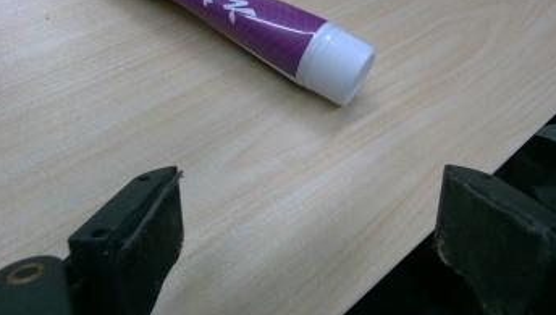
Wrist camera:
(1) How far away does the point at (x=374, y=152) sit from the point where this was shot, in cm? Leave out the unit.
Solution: 14.9
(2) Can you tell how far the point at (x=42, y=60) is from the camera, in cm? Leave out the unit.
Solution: 15.5
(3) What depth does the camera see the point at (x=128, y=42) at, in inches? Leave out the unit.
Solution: 6.5
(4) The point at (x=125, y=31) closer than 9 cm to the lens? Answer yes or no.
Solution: No.
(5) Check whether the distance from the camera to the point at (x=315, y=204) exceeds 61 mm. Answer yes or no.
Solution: Yes.
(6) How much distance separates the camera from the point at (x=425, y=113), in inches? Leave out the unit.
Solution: 6.4
